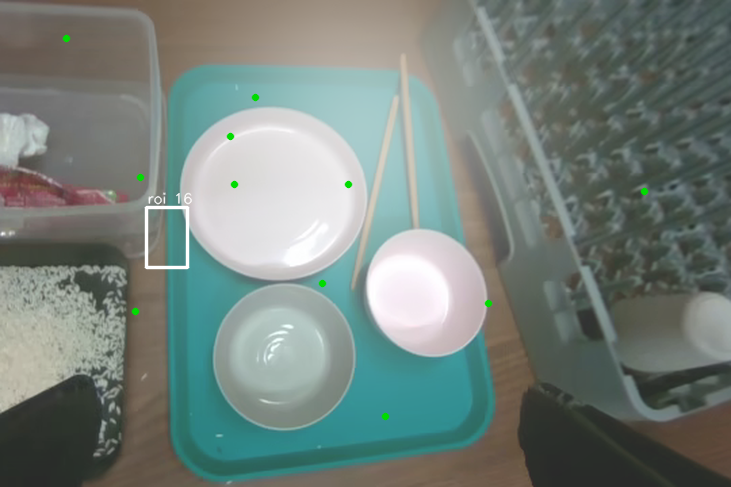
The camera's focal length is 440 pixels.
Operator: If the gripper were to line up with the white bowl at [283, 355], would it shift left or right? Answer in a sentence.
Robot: With respect to the fingers, the white bowl at [283, 355] is located on the left.
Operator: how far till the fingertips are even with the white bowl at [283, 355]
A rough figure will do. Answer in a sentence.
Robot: The forward distance from the fingertips along the gripper's axis to the white bowl at [283, 355] is 25 cm.
